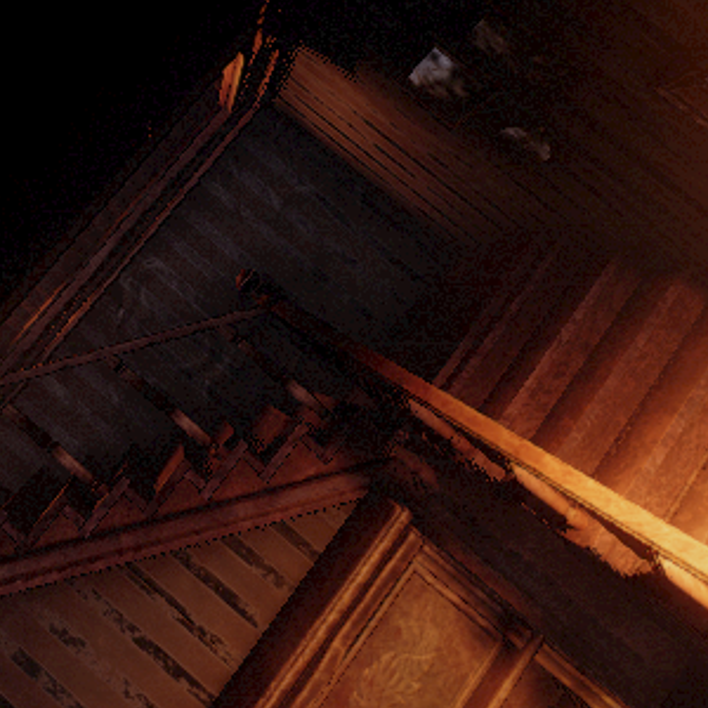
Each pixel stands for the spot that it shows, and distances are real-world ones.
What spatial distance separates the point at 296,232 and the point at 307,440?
192cm

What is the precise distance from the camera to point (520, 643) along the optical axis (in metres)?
3.84

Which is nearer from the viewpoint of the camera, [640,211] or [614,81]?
[614,81]

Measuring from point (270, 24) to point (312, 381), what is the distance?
102 inches

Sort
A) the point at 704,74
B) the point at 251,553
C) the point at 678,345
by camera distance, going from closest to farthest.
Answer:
the point at 704,74 → the point at 678,345 → the point at 251,553

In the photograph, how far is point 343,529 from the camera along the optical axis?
4254mm

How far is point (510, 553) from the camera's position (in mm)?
4520

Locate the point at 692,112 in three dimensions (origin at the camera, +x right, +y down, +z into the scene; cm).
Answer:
(113, -85, 269)

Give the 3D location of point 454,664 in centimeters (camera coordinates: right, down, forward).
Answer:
(40, 134, 392)

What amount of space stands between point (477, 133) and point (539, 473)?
1778 millimetres

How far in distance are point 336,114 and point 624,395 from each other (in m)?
2.37

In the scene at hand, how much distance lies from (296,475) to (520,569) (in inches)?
50.8

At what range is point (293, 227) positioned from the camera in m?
5.55

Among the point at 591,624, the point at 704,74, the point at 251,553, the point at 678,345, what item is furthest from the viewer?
the point at 591,624

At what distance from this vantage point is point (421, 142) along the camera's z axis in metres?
4.41

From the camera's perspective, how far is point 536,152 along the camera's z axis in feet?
12.0

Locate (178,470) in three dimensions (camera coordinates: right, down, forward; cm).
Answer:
(-94, 58, 403)

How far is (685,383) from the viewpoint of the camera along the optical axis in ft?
12.0

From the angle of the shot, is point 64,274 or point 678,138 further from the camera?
point 64,274

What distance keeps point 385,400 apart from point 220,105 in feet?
8.33

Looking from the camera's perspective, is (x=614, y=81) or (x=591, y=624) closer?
(x=614, y=81)

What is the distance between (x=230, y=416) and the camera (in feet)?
18.0

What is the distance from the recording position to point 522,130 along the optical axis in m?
3.56
